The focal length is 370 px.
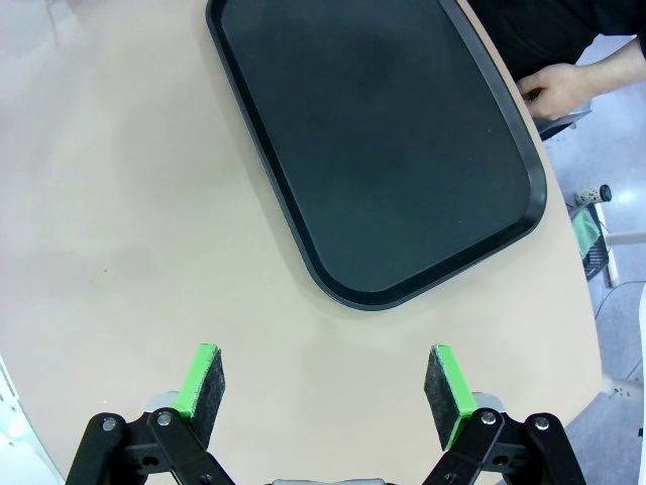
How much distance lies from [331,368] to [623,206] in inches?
79.97

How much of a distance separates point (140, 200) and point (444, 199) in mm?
262

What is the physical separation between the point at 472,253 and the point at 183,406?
28.3 centimetres

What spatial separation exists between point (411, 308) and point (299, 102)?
7.94 inches

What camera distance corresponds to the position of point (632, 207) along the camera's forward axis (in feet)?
4.92

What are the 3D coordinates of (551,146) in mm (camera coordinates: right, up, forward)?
(1044, 482, 1395)

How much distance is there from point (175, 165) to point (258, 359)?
171mm

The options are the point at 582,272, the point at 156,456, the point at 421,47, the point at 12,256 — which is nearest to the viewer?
the point at 156,456

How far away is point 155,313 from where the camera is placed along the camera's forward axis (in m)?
0.27

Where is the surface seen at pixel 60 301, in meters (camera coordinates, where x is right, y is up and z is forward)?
(-0.224, -0.043, 0.249)

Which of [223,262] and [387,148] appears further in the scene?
[387,148]

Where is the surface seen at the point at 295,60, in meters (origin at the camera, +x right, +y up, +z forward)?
(-0.026, 0.171, 0.295)

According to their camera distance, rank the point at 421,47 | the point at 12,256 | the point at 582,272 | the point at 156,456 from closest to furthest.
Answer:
the point at 156,456, the point at 12,256, the point at 421,47, the point at 582,272

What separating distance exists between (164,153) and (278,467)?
284 millimetres

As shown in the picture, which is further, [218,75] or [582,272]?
[582,272]

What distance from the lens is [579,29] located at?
331mm

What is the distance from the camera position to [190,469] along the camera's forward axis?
0.231 ft

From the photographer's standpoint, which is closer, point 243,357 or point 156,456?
point 156,456

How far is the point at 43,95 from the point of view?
25.1 cm

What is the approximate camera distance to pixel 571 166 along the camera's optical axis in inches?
55.64

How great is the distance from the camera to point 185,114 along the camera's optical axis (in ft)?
0.91

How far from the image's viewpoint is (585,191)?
1.32 meters

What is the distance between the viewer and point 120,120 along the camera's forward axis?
10.47 inches
